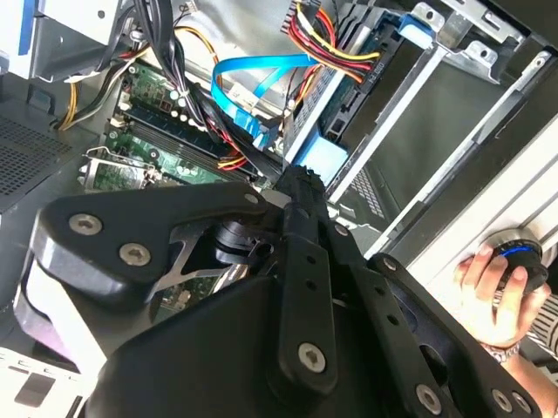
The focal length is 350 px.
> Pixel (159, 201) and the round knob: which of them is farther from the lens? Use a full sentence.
Depth comparison of pixel (159, 201) and the round knob: the farther is the round knob.
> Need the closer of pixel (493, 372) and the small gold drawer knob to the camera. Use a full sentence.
This photo doesn't show any small gold drawer knob.
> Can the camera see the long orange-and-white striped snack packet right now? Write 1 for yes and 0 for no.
0
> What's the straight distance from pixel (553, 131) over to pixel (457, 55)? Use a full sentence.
The 3D distance between pixel (553, 131) and pixel (457, 55) comes to 26 cm.
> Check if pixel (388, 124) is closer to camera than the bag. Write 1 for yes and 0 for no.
I can't see the bag here.
